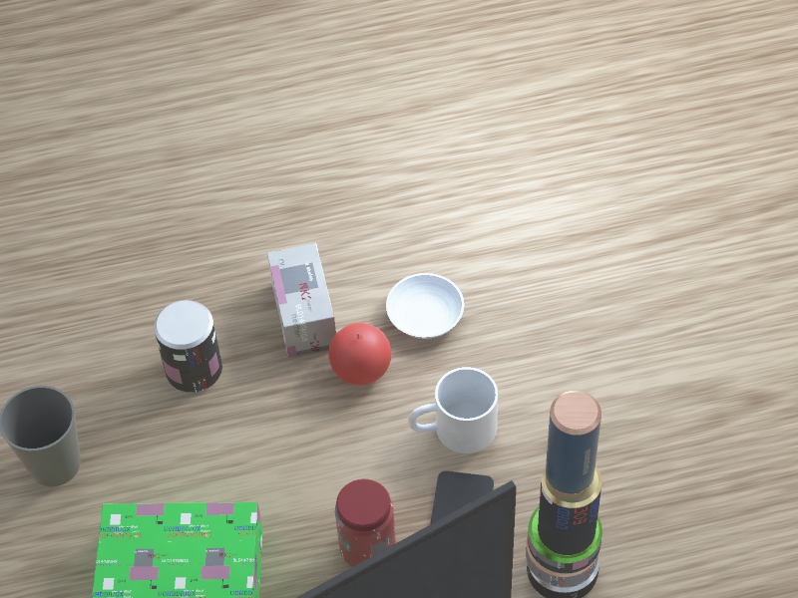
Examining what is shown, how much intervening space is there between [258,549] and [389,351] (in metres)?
0.311

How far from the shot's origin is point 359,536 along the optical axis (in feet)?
6.599

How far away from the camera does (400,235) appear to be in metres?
2.376

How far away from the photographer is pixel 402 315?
7.526 feet

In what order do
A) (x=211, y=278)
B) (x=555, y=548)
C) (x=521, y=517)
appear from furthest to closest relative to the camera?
(x=211, y=278), (x=521, y=517), (x=555, y=548)

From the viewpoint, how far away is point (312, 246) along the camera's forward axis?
2.281 meters

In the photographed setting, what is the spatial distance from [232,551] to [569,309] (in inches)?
22.42

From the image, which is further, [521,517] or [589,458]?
[521,517]

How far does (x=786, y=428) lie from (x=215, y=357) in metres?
0.725

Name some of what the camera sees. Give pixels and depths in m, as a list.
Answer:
- can [188, 346]: 2.153 m

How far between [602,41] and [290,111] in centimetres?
47.4

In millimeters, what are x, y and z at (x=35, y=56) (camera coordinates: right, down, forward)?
(-541, -362, 2590)

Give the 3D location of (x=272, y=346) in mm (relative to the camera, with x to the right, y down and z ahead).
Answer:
(-165, 62, 2279)

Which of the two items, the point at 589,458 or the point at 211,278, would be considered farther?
the point at 211,278

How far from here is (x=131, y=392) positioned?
2245 millimetres

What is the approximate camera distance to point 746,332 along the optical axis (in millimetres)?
2268

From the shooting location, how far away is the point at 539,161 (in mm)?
2443

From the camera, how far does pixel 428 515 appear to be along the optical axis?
212.8 centimetres
